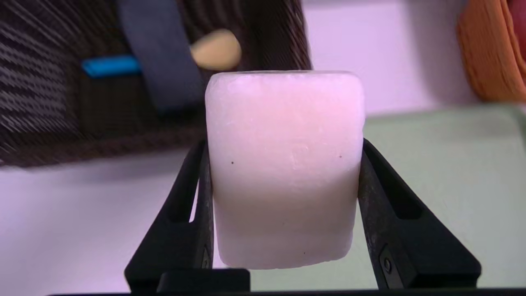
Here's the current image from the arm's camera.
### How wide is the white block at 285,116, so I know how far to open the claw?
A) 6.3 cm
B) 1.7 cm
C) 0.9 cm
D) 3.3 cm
A) 6.3 cm

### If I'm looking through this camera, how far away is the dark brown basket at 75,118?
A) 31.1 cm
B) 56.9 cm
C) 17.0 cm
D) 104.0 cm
A) 31.1 cm

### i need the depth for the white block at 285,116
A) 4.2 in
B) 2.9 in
A) 4.2 in

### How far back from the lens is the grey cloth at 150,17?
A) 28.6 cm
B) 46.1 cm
A) 28.6 cm

